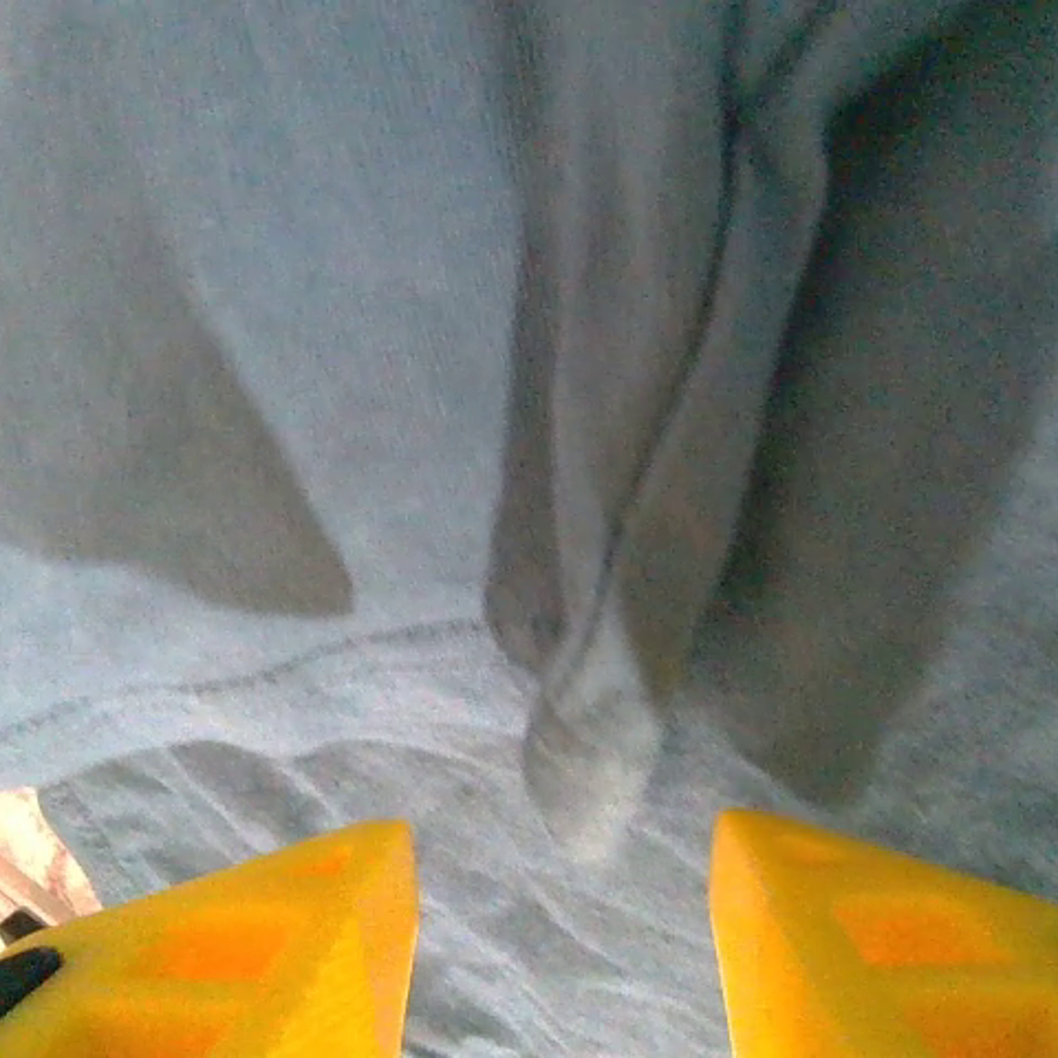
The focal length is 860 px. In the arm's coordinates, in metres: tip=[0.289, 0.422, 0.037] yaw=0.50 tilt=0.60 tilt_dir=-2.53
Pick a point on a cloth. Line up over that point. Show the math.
Cloth: pixel (466, 419)
Spot straight below the gripper: (630, 773)
Offset right in the picture: about -0.022 m
Offset up in the picture: about 0.042 m
Picture right, in the arm's axes = (cos(yaw), sin(yaw)) = (cos(0.50), sin(0.50)) = (0.878, 0.479)
Picture up, in the arm's axes = (-sin(yaw), cos(yaw)) = (-0.479, 0.878)
Move = offset right * picture right + offset up * picture up = -0.022 * (0.878, 0.479) + 0.042 * (-0.479, 0.878) = (-0.039, 0.026) m
Target = tip + move = (0.289, 0.422) + (-0.039, 0.026) = (0.250, 0.448) m
Length of the move = sqrt((-0.039)^2 + 0.026^2) = 0.047 m
Lined up before moving (within 0.02 m)? 0.047 >= 0.02, so no
